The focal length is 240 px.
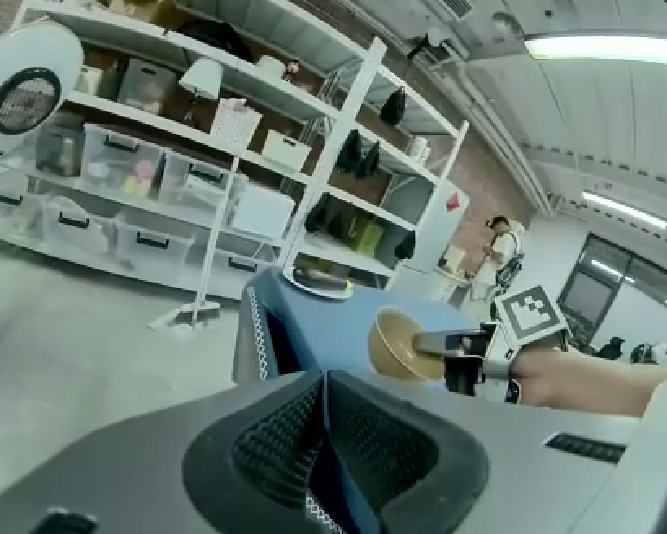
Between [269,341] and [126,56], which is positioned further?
[126,56]

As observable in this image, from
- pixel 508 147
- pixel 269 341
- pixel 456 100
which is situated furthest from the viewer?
pixel 508 147

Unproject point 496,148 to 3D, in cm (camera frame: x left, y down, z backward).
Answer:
(-215.3, -150.1, -268.8)

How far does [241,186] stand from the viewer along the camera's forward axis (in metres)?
1.16

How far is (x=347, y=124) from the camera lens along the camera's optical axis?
129.9cm

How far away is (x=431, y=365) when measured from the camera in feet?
1.02

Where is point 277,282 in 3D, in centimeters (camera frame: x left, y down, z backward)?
(11.5, 3.3, -49.7)

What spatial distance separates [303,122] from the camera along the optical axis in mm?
1725

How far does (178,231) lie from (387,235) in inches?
64.84

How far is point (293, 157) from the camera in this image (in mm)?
1213

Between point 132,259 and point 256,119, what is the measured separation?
1.05 metres

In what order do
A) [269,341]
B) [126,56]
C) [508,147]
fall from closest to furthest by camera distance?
[269,341]
[126,56]
[508,147]

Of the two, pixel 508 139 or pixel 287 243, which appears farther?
pixel 508 139

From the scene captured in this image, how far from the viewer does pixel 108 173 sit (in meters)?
0.88

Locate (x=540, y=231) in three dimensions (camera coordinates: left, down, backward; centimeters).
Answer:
(-405.4, -61.8, -400.4)

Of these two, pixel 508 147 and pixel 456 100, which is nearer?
pixel 456 100

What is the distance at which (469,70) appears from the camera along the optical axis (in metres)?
2.00

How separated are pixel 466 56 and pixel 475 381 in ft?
8.65

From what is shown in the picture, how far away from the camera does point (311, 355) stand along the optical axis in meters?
0.34

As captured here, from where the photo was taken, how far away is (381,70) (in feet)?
4.05

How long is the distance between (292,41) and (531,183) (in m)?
3.73

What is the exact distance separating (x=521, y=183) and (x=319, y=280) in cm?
437.9

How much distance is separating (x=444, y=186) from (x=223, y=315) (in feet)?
6.44
